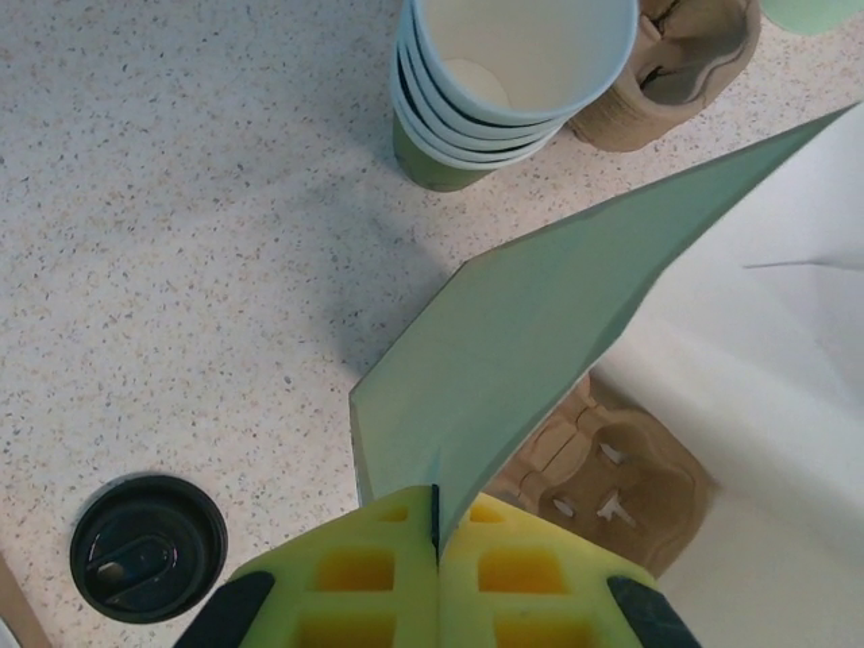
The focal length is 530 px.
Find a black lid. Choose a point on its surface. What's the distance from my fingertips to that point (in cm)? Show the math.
Where the fingertips would meet: pixel (439, 516), depth ≈ 9.3 cm
Black lid: pixel (151, 540), depth ≈ 31.6 cm
Ahead = object depth - fingertip depth = 31.6 - 9.3 = 22.3 cm
Right of the fingertips ≈ -17.2 cm
Down from the fingertips ≈ 9.8 cm
Total distance = √(ahead² + right² + down²) = √(22.3² + (-17.2)² + 9.8²) = 29.8 cm
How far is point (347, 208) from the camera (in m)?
0.35
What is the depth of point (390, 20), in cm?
35.5
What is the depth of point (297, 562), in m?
0.07
